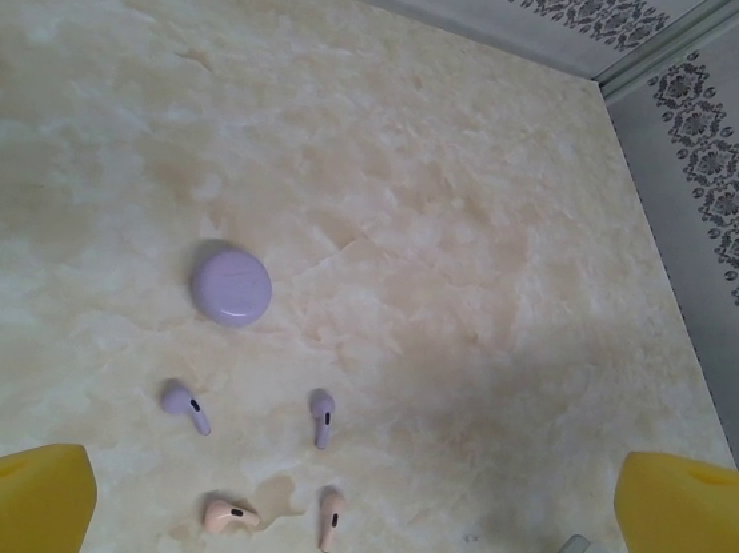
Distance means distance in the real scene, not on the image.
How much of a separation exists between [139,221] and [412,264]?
215 millimetres

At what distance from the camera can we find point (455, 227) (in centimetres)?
48.2

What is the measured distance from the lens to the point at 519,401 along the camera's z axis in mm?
455

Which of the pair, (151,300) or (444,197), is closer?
(151,300)

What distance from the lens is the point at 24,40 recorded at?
0.313 meters

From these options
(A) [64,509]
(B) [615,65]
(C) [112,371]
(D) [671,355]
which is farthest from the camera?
(B) [615,65]

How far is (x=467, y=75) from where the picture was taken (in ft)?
1.895

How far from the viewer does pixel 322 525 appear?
0.320 metres

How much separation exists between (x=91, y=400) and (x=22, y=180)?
0.427ft

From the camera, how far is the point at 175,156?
0.345 metres

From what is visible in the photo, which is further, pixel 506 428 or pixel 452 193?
pixel 452 193

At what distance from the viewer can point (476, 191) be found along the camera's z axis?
0.517 meters

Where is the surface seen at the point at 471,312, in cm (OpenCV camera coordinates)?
(8.8, 3.1, 45.7)

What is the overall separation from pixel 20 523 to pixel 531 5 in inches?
27.82

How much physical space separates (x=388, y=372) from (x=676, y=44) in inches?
25.86

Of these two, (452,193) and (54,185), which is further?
(452,193)

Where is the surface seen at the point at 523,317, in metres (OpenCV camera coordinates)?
(0.143, 0.039, 0.494)

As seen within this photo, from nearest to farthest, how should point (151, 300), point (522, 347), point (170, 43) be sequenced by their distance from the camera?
point (151, 300)
point (170, 43)
point (522, 347)

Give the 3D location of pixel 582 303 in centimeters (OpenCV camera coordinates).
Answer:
(22.3, 2.8, 55.7)

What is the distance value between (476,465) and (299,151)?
279mm

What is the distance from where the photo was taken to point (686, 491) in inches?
2.98

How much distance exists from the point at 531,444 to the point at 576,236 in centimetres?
25.7

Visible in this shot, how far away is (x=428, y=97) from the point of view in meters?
0.525
